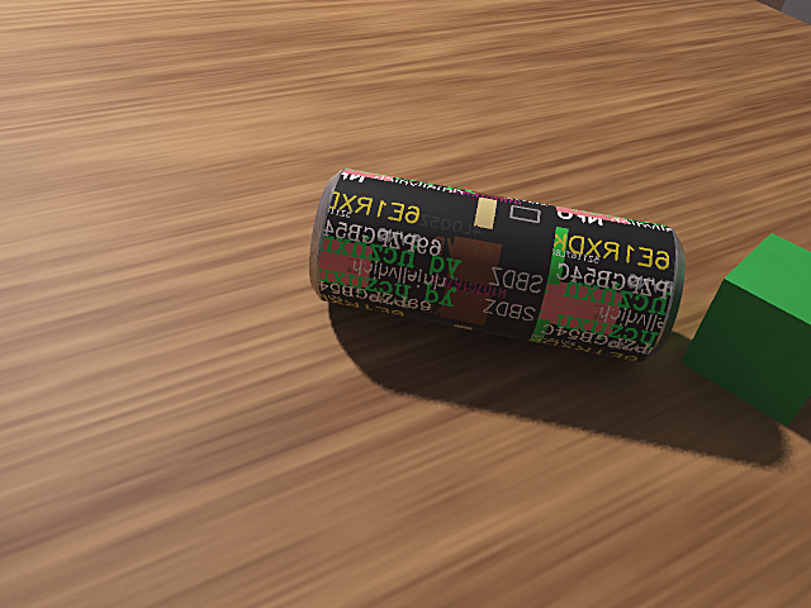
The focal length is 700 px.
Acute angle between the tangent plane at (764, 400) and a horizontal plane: 90 deg
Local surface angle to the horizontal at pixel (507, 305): 84 deg
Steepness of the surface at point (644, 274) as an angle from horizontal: 38 deg
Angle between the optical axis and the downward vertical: 48 deg
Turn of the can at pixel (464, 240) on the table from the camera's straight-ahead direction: 84 deg
